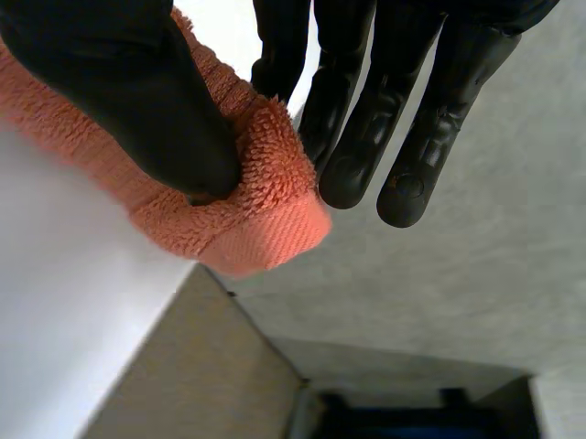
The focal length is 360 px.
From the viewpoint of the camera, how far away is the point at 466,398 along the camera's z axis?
1.146m

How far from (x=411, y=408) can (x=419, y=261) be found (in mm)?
745

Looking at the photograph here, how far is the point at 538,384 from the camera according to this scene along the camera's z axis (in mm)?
989

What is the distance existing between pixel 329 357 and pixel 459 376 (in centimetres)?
40.8

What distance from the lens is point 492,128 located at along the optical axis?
619 mm

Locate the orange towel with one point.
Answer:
(266, 230)

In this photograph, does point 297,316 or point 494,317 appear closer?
point 494,317

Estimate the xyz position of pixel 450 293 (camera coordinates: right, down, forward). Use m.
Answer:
(0.395, 0.189, 0.885)

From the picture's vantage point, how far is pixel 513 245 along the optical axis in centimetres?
74.8

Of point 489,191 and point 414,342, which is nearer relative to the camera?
point 489,191

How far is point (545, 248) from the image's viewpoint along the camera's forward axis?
2.392 ft

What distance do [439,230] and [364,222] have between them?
16.0 cm

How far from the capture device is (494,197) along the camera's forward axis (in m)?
0.694

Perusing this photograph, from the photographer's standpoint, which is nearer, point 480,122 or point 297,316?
point 480,122

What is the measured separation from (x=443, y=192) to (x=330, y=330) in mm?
612

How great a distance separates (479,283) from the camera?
2.743 feet

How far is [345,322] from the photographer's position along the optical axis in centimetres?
108.7

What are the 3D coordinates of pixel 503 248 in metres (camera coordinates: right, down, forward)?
(0.452, 0.067, 0.760)
